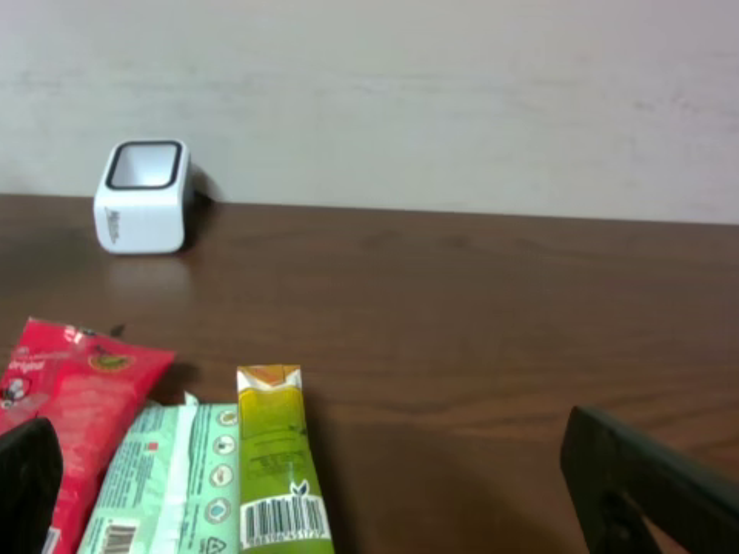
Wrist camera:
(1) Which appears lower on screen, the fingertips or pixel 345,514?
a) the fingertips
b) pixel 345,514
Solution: b
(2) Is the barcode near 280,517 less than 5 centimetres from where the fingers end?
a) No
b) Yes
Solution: a
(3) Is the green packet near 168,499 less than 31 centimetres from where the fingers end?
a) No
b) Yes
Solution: b
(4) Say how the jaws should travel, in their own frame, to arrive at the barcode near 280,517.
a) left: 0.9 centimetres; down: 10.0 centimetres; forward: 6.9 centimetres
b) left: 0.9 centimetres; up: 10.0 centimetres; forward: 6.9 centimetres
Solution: a
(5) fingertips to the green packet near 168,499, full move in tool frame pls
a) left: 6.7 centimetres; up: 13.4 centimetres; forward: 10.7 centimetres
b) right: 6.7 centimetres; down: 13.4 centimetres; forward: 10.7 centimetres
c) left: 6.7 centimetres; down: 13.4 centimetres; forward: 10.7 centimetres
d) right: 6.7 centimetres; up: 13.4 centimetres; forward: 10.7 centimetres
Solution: c
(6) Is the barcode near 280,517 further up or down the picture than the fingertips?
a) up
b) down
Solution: b
